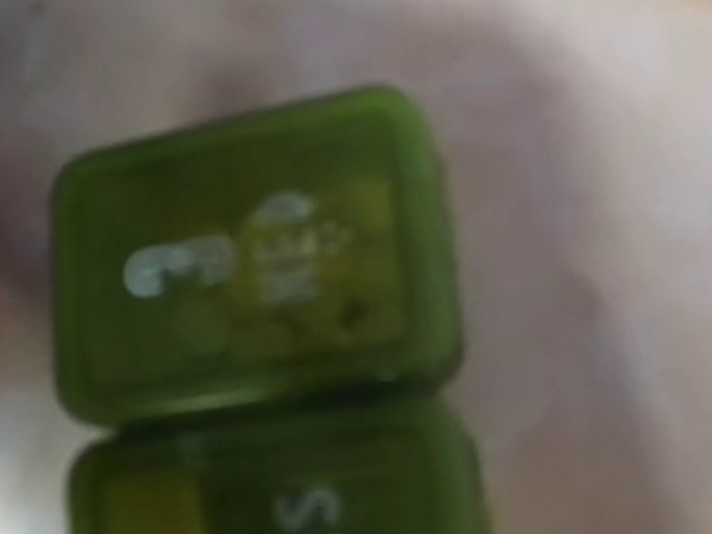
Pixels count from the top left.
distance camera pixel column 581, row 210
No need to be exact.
12 cm

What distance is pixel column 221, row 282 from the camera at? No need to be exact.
10 cm

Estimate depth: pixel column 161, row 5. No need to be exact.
14 cm

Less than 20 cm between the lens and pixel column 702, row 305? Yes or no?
Yes

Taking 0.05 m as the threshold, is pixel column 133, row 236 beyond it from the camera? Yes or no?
Yes

